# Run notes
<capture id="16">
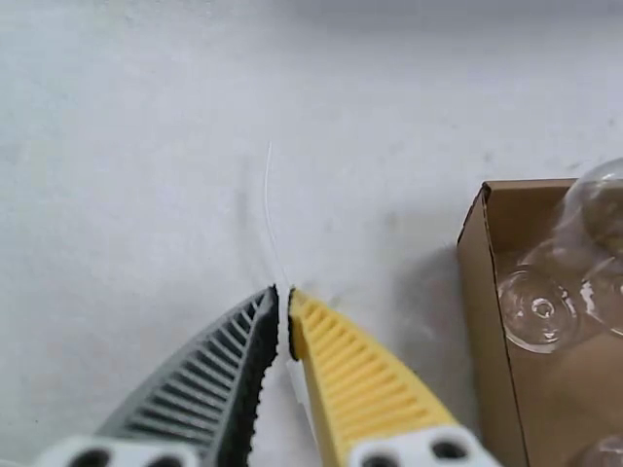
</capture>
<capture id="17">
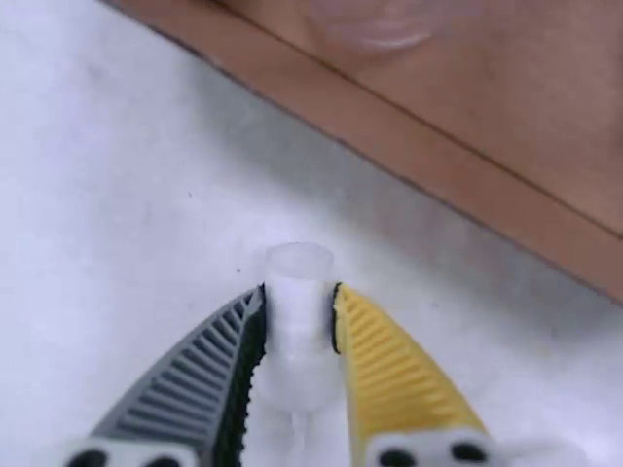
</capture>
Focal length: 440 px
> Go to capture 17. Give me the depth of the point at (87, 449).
The distance from the camera to the point at (87, 449) is 7.3 centimeters.
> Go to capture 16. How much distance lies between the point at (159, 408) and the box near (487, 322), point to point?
Straight-line distance, the point at (159, 408) to the box near (487, 322): 13.1 centimeters.
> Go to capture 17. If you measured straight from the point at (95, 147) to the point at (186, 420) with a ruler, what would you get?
The distance separating the point at (95, 147) and the point at (186, 420) is roughly 8.6 centimeters.
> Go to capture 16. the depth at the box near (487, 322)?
Looking through the camera, the box near (487, 322) is about 17.1 centimeters away.
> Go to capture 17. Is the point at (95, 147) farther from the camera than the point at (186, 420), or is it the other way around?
Comparing how far the point at (95, 147) and the point at (186, 420) are from the camera, the farther is the point at (95, 147).
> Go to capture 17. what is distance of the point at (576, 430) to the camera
The point at (576, 430) has a depth from the camera of 12.4 centimeters.
